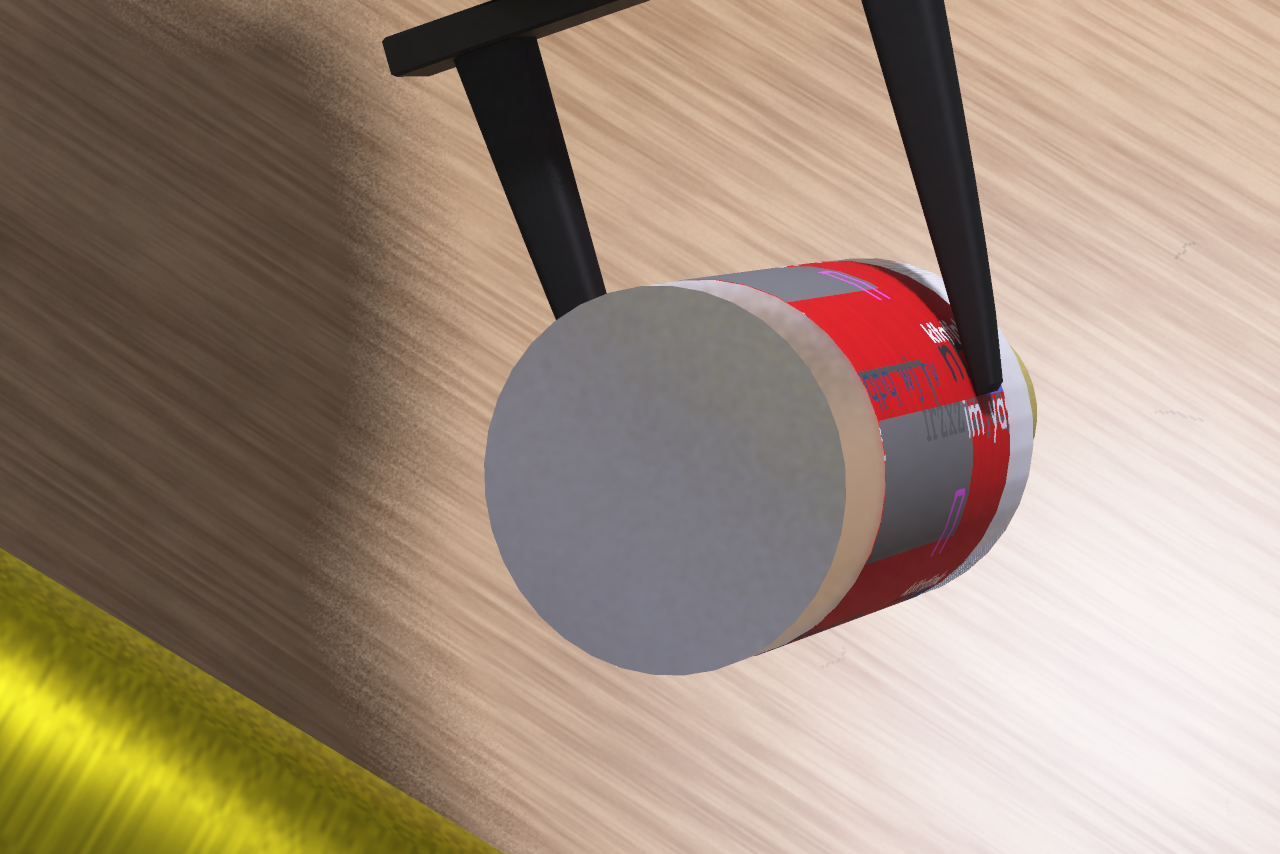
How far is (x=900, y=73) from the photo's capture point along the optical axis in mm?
570

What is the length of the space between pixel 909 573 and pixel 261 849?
0.227 meters

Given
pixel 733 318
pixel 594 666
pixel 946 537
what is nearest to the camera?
pixel 733 318

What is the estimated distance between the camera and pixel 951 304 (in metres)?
0.572

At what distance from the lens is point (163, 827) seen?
34.4 cm

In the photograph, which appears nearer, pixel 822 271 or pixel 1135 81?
pixel 822 271

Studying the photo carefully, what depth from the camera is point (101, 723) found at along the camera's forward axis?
1.136 feet

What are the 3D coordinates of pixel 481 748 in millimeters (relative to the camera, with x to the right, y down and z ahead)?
(-31, 64, 811)

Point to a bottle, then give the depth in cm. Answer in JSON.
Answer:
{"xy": [749, 460], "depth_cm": 52.6}

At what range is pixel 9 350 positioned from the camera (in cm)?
84.6

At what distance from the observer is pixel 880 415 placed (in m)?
0.536

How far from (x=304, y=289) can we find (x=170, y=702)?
503 millimetres

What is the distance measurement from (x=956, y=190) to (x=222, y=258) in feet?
1.027

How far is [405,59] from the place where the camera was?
1.959 ft

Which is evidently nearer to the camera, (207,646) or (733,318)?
(733,318)

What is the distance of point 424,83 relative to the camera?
2.851 feet

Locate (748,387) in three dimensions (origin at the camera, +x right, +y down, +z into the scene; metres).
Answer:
(0.014, -0.005, 0.525)

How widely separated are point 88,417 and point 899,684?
0.573 feet
